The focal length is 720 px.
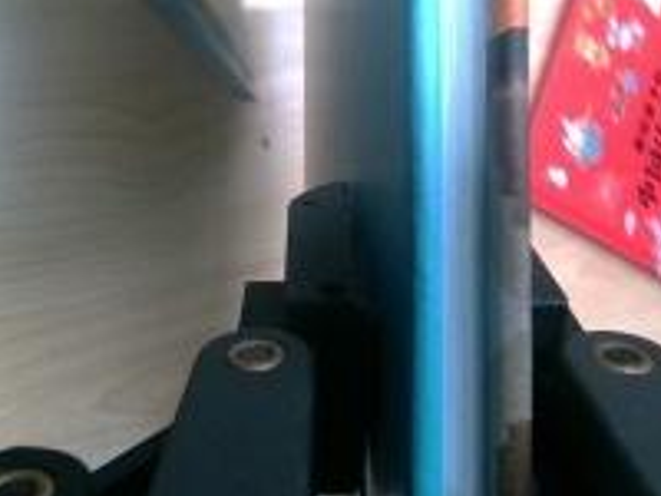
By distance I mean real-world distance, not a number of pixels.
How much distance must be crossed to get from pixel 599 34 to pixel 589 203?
99 millimetres

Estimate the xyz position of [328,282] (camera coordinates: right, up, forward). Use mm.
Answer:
(0, -4, 85)

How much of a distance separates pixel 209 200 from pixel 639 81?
270 millimetres

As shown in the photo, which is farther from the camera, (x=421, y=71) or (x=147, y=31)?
(x=147, y=31)

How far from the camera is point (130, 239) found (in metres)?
0.318

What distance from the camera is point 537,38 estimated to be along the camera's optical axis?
0.411 m

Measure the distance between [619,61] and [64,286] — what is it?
1.089ft

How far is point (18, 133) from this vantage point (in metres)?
0.300

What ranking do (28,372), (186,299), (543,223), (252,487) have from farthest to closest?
(543,223)
(186,299)
(28,372)
(252,487)

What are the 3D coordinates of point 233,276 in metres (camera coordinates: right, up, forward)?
(-0.046, -0.013, 0.337)

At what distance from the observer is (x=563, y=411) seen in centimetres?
7.4

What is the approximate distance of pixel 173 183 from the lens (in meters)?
0.326

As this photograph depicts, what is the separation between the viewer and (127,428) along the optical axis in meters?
0.317

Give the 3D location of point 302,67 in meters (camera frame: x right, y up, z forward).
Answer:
(-0.014, 0.088, 0.351)

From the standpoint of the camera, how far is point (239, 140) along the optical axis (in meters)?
0.339

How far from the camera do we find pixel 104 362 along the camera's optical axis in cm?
31.4

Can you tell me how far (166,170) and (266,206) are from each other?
50 millimetres

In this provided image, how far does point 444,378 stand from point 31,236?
275 mm

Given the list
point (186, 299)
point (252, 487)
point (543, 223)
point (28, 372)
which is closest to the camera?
point (252, 487)

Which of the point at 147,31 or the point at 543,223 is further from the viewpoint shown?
the point at 543,223

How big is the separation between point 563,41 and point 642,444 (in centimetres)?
38.3

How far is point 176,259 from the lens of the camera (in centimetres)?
32.7

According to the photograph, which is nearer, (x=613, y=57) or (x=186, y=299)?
(x=186, y=299)
